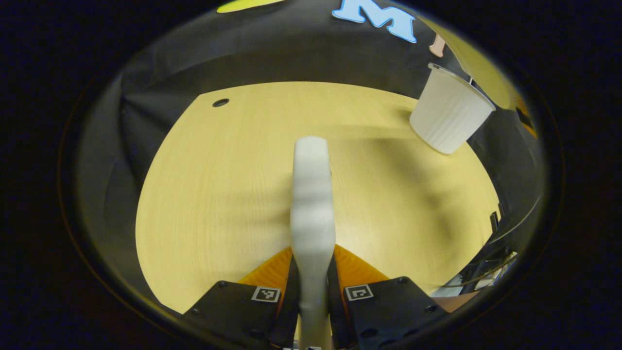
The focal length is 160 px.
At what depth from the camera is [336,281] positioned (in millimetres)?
80

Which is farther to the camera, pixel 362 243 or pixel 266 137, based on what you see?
pixel 266 137

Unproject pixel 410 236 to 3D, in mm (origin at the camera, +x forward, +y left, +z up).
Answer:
(218, -183, -126)

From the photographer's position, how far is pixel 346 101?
1.420ft

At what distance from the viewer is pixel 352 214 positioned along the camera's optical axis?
238mm

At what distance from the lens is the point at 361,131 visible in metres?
0.36

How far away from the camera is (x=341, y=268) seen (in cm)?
9.7

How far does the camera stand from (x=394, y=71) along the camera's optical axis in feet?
1.45

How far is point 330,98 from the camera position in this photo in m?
0.43

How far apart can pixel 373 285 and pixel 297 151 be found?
14.2cm

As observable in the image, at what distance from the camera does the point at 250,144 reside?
29.6 centimetres

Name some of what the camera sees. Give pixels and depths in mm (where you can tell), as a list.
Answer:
- table (218, 194): 228 mm
- bin (449, 116)
- broom (312, 204): 122 mm

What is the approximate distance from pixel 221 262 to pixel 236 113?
39.3 cm

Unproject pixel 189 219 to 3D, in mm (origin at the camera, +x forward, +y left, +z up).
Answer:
(194, 210, -84)

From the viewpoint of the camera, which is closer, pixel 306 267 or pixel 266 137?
pixel 306 267

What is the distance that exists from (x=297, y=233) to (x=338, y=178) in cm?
17.8

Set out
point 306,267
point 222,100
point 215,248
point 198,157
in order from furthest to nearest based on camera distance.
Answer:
1. point 222,100
2. point 198,157
3. point 215,248
4. point 306,267

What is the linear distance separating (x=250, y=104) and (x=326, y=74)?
0.32m
